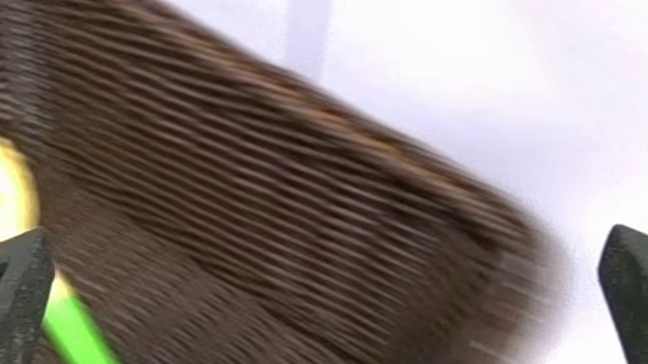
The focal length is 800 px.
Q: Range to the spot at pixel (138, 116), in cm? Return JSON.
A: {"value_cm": 34.2}
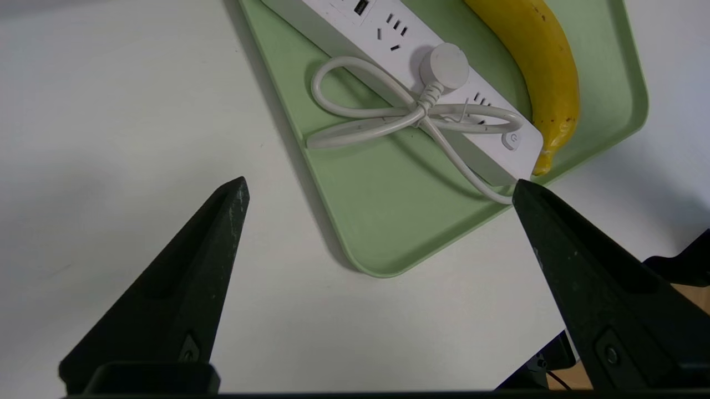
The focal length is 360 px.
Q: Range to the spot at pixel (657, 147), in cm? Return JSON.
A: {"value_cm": 40.5}
